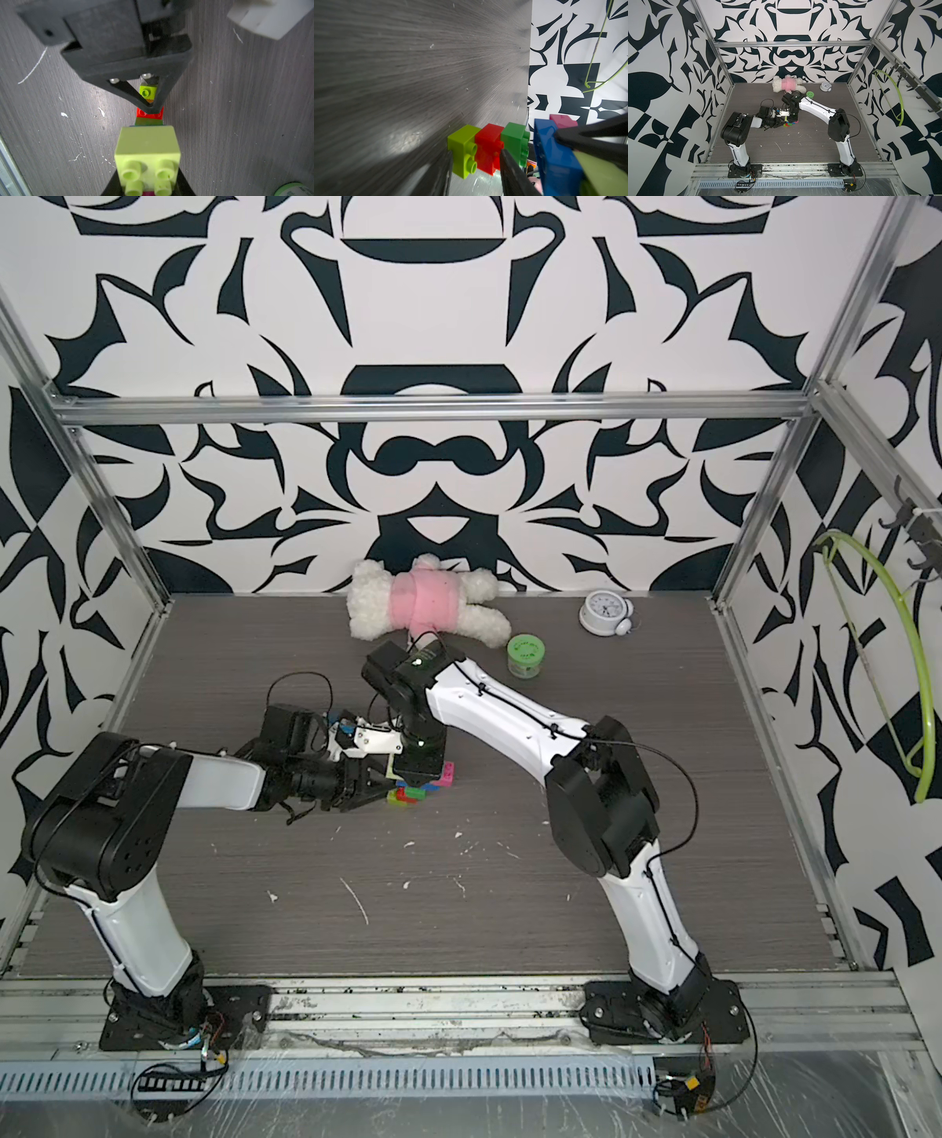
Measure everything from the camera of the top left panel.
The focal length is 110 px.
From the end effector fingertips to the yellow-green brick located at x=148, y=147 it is 1.7 in.
